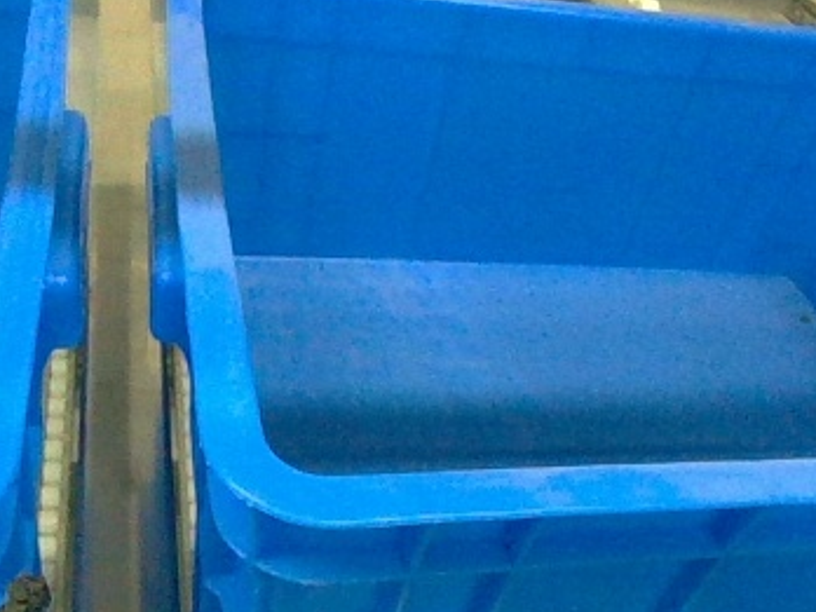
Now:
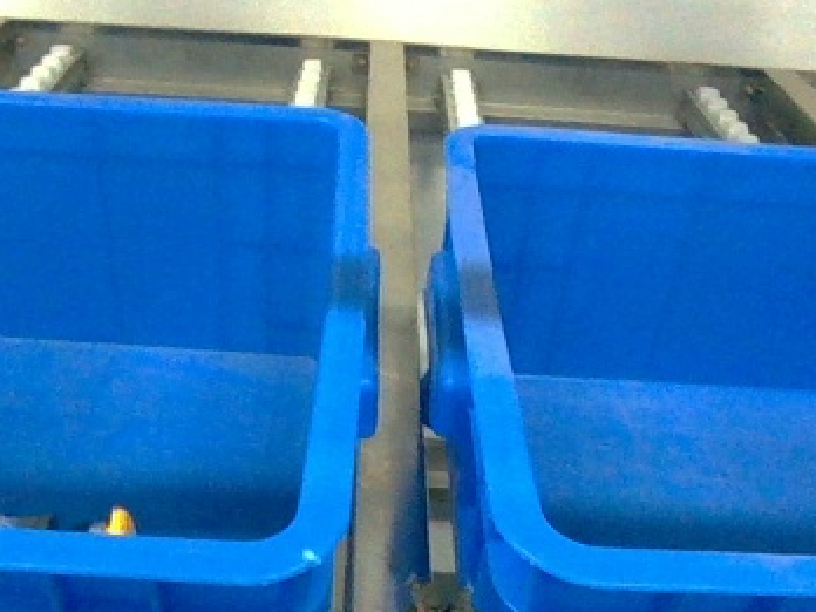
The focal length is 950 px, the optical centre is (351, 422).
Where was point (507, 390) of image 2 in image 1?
[227, 286]
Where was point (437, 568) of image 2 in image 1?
[181, 484]
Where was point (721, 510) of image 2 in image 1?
[486, 395]
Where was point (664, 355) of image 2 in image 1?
[427, 231]
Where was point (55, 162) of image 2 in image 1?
out of view
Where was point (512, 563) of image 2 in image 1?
[230, 502]
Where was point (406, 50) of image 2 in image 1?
out of view
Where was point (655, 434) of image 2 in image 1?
[419, 318]
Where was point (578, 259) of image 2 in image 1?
[330, 126]
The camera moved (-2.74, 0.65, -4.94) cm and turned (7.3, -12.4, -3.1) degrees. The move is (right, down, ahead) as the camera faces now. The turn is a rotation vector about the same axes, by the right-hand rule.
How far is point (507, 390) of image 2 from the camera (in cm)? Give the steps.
Match in image 1: (227, 286)
Lens distortion: small
Without the rotation = (227, 286) rotated by (-7.3, 12.4, 3.1) degrees = (438, 408)
Shift in x = 438 − 507 = -69 px
Pixels from centre = 438 − 351 = 87 px
Depth = (focal length × move right − pixels from centre × move ahead) ÷ shift = (950 × (-2.74) − 87 × (-4.94)) ÷ (-69) = (-2603 − (-429.78)) ÷ (-69) = -2173.22 ÷ (-69) = 31.5 cm
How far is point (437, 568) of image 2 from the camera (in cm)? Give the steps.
Match in image 1: (181, 484)
Lens distortion: small
Without the rotation = (181, 484) rotated by (-7.3, 12.4, 3.1) degrees = (381, 602)
Shift in x = 381 − 437 = -56 px
Pixels from centre = 381 − 351 = 30 px
Depth = (focal length × move right − pixels from centre × move ahead) ÷ shift = (950 × (-2.74) − 30 × (-4.94)) ÷ (-56) = (-2603 − (-148.2)) ÷ (-56) = -2454.8 ÷ (-56) = 43.8 cm
